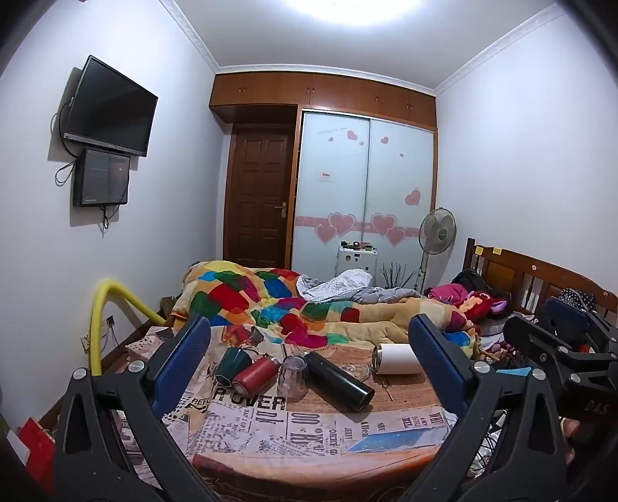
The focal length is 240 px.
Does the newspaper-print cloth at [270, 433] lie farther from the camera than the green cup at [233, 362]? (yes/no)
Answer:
no
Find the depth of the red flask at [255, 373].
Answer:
Approximately 47.3 cm.
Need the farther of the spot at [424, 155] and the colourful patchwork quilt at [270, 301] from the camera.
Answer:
It's the spot at [424, 155].
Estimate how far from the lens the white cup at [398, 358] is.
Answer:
About 51.9 cm from the camera.
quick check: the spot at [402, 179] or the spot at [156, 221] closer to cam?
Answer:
Should be the spot at [156, 221].
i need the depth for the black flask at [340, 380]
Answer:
The camera is 46.0 cm from the black flask at [340, 380].
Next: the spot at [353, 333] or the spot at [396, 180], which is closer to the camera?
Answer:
The spot at [353, 333], I think.
